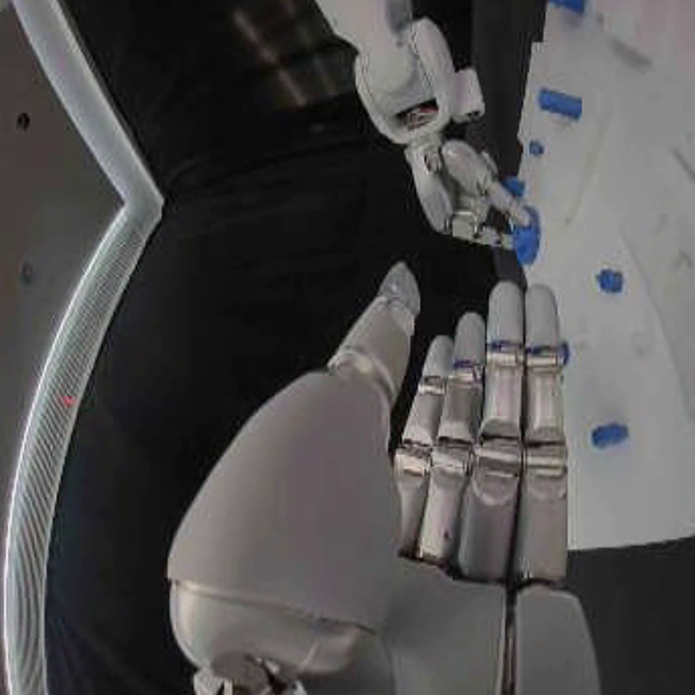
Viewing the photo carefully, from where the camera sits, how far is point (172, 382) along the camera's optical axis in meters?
0.864

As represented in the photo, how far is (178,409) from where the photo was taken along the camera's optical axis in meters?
0.818

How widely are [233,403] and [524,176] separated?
0.822 metres

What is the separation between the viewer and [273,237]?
41.20 inches

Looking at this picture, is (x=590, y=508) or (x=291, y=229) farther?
(x=291, y=229)

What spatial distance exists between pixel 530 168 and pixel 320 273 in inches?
28.31

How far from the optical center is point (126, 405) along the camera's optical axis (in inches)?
33.95

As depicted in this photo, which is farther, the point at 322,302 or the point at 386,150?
the point at 386,150

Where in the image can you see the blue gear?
(522, 237)

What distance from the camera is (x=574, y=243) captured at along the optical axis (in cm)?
20.3

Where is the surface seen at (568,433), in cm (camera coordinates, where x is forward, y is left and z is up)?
(21.1, -21.8, -6.1)

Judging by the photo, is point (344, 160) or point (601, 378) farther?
point (344, 160)

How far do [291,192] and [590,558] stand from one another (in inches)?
50.93

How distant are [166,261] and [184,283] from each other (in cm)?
23.0

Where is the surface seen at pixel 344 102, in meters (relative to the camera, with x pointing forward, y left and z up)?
(1.178, 0.023, 0.968)

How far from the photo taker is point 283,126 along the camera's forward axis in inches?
48.91

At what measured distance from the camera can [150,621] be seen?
0.507 metres

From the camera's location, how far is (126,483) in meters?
0.714
